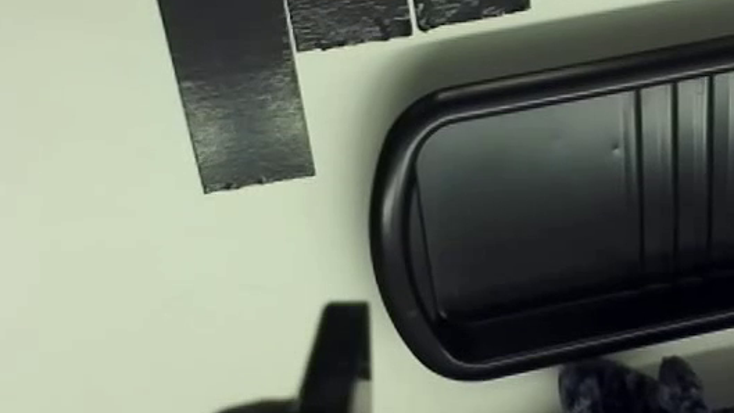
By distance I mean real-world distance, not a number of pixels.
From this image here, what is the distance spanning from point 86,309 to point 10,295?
0.109ft

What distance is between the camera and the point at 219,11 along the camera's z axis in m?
0.421

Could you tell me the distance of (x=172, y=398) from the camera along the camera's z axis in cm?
51.1

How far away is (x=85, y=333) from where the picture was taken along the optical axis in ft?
1.598

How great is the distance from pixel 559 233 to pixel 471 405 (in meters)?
0.112

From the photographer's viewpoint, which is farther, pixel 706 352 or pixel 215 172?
pixel 706 352

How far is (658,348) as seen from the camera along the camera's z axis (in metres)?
0.529

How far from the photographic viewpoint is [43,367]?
49.3 cm

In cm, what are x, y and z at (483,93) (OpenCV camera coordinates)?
(5.0, -4.8, 43.0)

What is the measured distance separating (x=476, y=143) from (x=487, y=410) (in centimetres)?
16.1

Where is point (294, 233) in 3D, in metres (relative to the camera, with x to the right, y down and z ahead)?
(-0.033, 0.013, 0.474)

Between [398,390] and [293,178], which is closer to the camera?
[293,178]

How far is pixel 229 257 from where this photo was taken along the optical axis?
0.476m

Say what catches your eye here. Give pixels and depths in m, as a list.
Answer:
- black ridged tray (522, 191): 0.472 m

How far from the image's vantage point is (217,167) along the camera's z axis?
0.454 m

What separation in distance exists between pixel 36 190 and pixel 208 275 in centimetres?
8.4

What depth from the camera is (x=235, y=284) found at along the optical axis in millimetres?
484

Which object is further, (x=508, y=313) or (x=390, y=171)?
(x=508, y=313)
